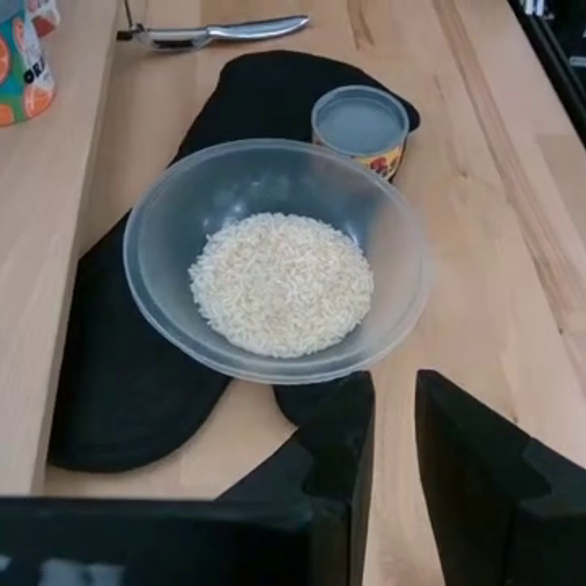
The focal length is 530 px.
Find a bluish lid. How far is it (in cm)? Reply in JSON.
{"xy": [360, 119], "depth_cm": 35.9}
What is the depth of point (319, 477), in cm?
6.3
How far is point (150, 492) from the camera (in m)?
0.254
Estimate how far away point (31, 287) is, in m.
0.256
